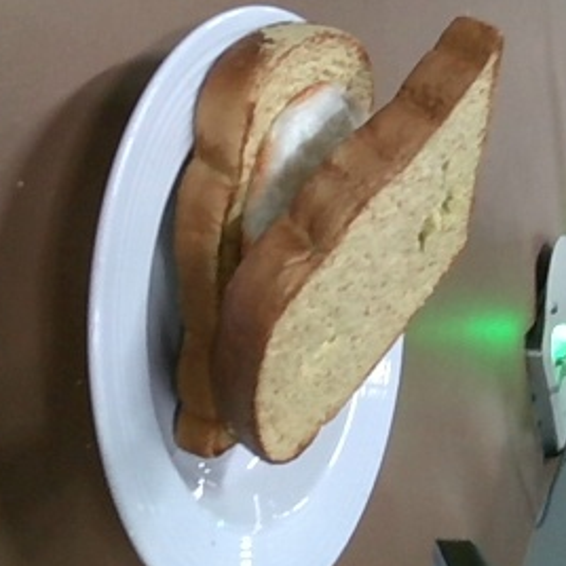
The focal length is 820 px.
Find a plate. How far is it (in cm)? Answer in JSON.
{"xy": [235, 531], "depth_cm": 28.9}
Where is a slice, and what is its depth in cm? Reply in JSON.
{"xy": [330, 286], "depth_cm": 24.7}
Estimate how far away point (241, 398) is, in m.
0.245
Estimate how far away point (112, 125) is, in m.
0.272
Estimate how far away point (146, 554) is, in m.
0.230
